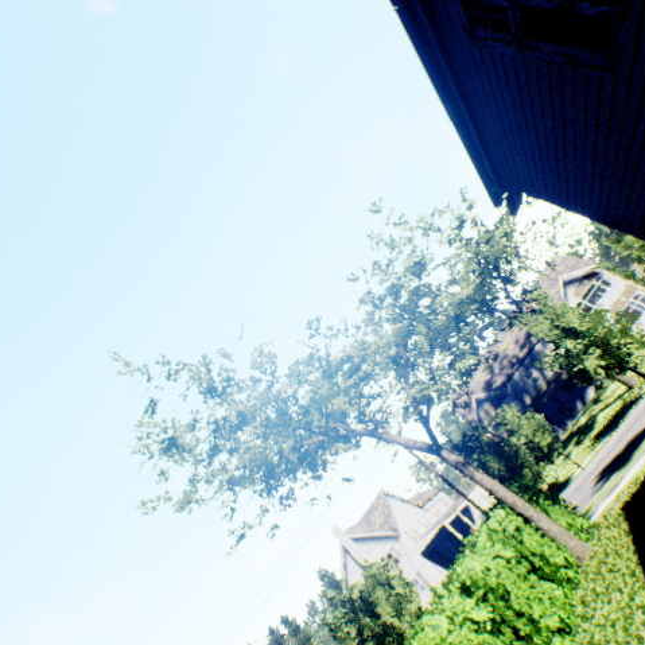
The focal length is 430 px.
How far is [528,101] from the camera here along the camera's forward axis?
7134mm

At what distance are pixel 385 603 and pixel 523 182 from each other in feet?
78.4

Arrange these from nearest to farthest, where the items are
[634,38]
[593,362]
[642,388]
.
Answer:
[634,38] → [593,362] → [642,388]

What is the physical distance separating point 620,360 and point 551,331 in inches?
129

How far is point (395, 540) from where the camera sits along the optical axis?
49.3 metres

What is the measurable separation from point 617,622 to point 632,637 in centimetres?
97

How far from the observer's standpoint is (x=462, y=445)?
23.4m

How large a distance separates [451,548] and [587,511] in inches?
1491

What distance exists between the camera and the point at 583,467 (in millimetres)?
30318

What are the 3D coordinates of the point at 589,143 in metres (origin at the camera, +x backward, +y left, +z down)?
(-7.42, -4.32, -2.92)

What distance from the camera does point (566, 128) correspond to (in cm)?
734

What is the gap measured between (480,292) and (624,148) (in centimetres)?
981

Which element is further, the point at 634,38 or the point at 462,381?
the point at 462,381

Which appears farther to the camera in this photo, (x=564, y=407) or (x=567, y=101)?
(x=564, y=407)

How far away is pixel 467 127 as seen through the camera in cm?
868

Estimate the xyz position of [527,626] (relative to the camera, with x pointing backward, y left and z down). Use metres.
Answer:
(-9.53, -4.31, 6.47)

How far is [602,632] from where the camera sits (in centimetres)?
862

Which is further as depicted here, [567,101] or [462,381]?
[462,381]

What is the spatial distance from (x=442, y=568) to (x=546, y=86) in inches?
2061

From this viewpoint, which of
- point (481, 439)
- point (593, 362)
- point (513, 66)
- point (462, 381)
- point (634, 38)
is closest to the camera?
point (634, 38)

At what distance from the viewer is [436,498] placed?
6372 cm

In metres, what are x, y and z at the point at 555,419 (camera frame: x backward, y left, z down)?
(-46.27, -23.69, 9.98)

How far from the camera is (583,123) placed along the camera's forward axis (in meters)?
6.91
